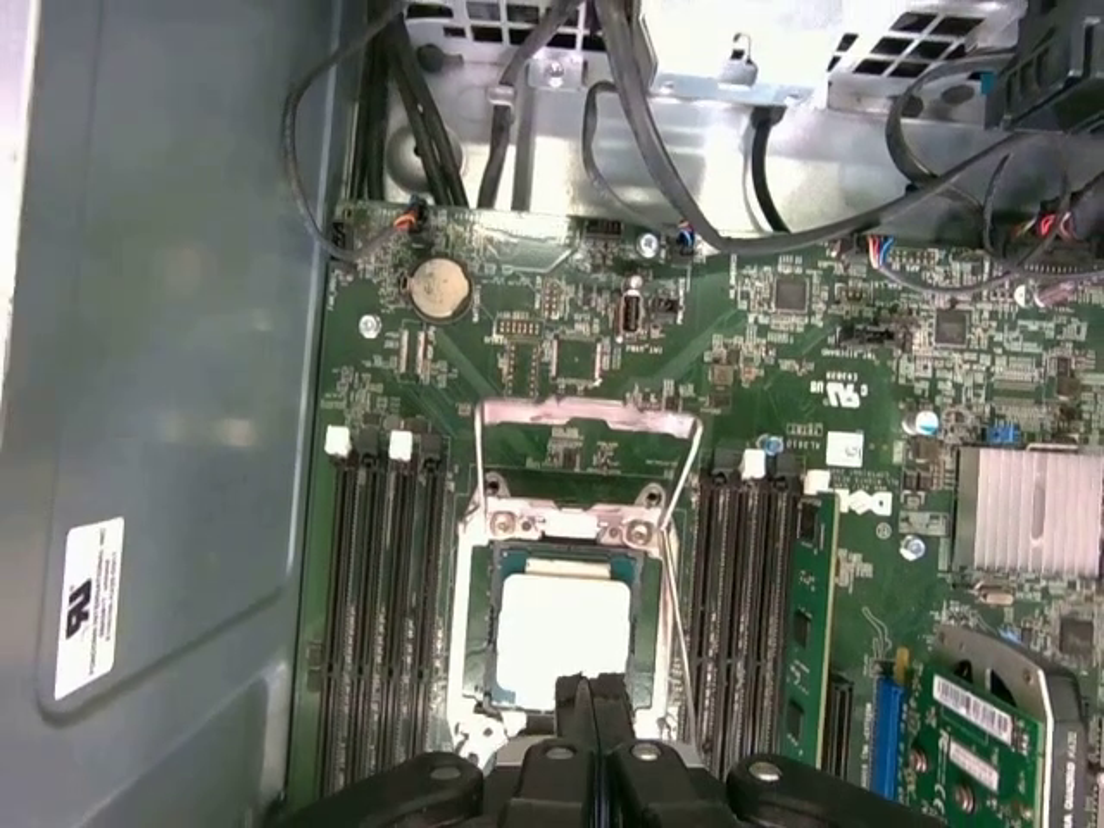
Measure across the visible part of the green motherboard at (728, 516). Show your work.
Physical size ≈ 22.7 cm
Edge pixels: (309, 506), (959, 522)
Size in the image = √((959 − 309)² + (522 − 506)²) = 650 px
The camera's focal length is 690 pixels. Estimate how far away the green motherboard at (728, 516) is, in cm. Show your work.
Distance = focal length × physical size ÷ size in the image = 690 × 22.7 ÷ 650 = 24.1 cm
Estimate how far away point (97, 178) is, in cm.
11.9
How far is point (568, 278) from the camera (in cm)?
23.9
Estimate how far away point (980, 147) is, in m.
0.257
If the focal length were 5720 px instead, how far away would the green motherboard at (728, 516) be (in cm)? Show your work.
Distance = focal length × physical size ÷ size in the image = 5720 × 22.7 ÷ 650 = 199.8 cm
